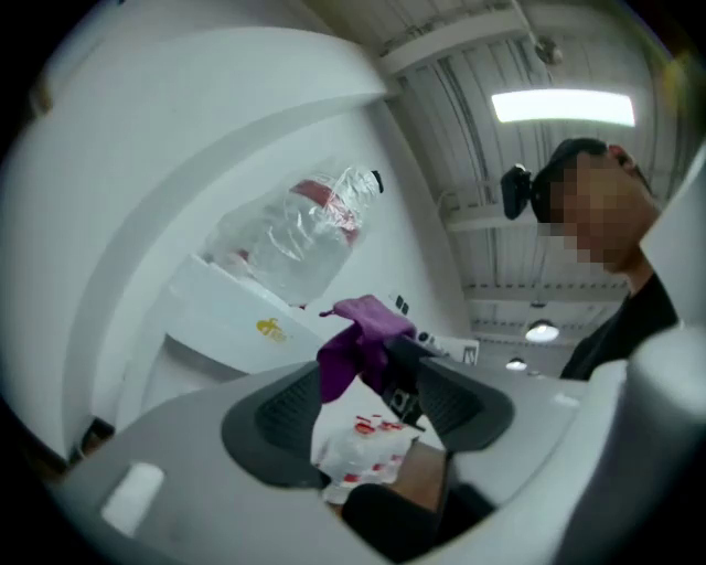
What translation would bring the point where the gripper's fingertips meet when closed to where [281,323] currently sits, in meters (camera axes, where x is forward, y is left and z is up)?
(0.129, 0.126, -0.011)

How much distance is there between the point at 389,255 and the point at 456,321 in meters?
2.28

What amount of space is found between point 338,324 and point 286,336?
0.65 m

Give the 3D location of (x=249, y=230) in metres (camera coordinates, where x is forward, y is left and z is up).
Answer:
(0.280, 0.210, 0.100)

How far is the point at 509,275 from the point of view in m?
2.36

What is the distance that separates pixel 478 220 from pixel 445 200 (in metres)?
0.51

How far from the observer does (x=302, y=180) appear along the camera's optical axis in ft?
1.16

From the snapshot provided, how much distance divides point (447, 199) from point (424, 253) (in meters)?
0.94

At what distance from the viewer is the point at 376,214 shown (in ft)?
3.67

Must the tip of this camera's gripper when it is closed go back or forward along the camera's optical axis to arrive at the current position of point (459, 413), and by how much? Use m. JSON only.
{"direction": "back", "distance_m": 0.057}

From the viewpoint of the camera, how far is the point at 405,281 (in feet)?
4.56

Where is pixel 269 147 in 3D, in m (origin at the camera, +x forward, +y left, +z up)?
(0.568, 0.396, 0.599)

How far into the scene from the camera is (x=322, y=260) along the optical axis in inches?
13.37

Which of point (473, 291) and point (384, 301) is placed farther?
point (473, 291)

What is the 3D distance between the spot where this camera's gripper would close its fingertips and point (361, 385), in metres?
1.07

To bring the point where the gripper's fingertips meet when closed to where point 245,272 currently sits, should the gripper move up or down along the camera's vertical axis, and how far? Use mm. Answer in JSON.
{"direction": "up", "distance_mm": 72}

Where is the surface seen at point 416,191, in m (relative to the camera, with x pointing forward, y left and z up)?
(1.564, -0.598, 0.945)

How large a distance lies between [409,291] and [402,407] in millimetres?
1314

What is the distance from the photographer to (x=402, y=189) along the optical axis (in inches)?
53.93

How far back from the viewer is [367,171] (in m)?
0.43

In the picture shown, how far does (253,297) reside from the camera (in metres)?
0.21

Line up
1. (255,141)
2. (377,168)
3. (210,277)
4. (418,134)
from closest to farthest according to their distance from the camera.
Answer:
(210,277) → (255,141) → (377,168) → (418,134)

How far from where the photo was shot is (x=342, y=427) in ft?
2.80

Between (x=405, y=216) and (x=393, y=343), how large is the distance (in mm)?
1437

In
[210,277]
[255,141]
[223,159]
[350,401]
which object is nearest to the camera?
[210,277]

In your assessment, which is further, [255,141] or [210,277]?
[255,141]

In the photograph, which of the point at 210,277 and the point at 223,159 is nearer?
the point at 210,277
